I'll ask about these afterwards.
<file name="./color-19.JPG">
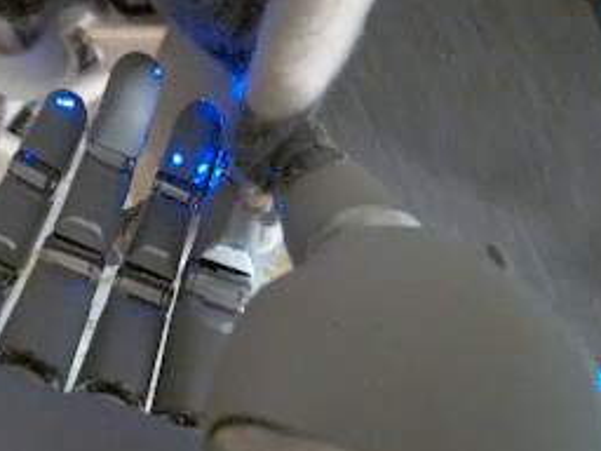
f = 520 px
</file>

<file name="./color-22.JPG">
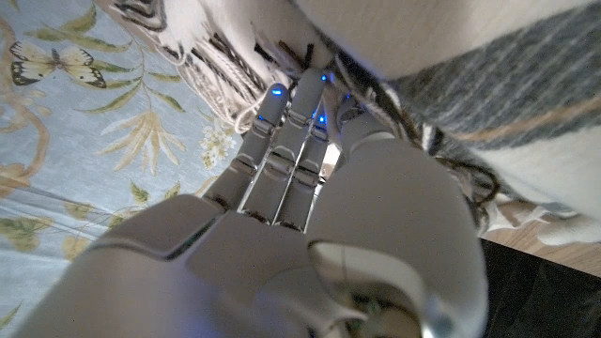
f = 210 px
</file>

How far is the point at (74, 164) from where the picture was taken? 0.30 metres.
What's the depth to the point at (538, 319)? 0.79 metres.
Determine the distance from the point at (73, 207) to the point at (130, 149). 0.11 metres.
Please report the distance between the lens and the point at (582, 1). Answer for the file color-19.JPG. 1.58 metres.
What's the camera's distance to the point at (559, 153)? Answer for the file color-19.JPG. 1.67 metres.
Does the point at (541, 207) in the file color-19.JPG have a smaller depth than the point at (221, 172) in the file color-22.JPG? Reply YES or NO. NO.
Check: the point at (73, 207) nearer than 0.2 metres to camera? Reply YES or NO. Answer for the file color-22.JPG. NO.
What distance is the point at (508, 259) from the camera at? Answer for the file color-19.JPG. 1.78 metres.
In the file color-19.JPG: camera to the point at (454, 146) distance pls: 1.77 metres.
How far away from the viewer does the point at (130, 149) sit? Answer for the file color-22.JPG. 0.34 metres.
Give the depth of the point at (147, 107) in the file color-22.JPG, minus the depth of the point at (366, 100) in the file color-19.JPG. -1.48 metres.
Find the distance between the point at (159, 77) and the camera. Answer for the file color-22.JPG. 0.35 metres.
